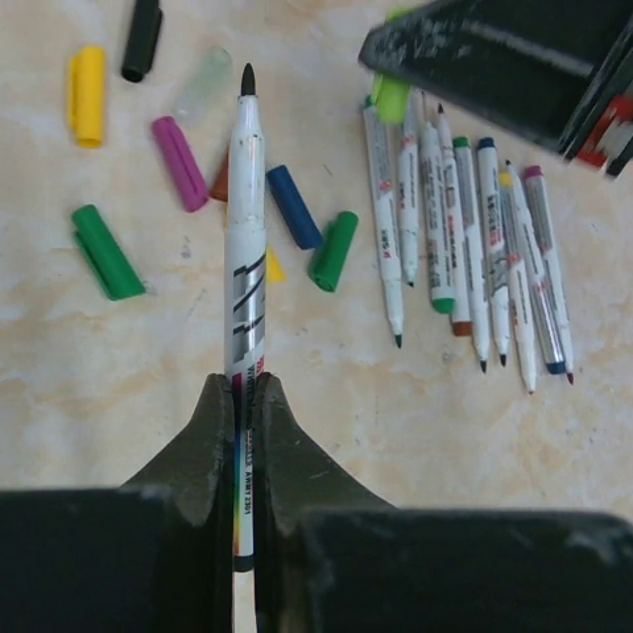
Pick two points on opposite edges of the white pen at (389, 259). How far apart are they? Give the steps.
True span ~ 12.8 cm
Endpoints: (373, 105), (398, 346)
Apparent span = sqrt((398 - 373)**2 + (346 - 105)**2) = 242 px
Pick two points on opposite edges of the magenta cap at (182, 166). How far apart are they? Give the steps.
True span ~ 4.3 cm
Endpoints: (161, 117), (200, 208)
Apparent span = sqrt((200 - 161)**2 + (208 - 117)**2) = 99 px
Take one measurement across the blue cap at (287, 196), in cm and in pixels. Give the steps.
True span ~ 4.1 cm
Endpoints: (273, 168), (313, 247)
Apparent span = sqrt((313 - 273)**2 + (247 - 168)**2) = 89 px
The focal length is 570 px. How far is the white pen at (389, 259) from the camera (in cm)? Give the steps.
Distance from the camera = focal length * true span / apparent span = 570 * 12.8 / 242 = 30.1 cm
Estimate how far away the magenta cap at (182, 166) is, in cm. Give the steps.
Distance from the camera = focal length * true span / apparent span = 570 * 4.3 / 99 = 24.8 cm
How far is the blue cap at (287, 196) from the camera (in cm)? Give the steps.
Distance from the camera = focal length * true span / apparent span = 570 * 4.1 / 89 = 26.3 cm
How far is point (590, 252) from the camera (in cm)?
37.4
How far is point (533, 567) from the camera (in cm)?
3.2
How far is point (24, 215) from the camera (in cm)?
22.6
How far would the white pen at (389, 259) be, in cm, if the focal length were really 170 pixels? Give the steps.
Distance from the camera = focal length * true span / apparent span = 170 * 12.8 / 242 = 9.0 cm
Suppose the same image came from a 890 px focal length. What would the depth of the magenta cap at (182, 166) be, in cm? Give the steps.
Distance from the camera = focal length * true span / apparent span = 890 * 4.3 / 99 = 38.7 cm
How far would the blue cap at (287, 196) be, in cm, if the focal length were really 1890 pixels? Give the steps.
Distance from the camera = focal length * true span / apparent span = 1890 * 4.1 / 89 = 87.1 cm
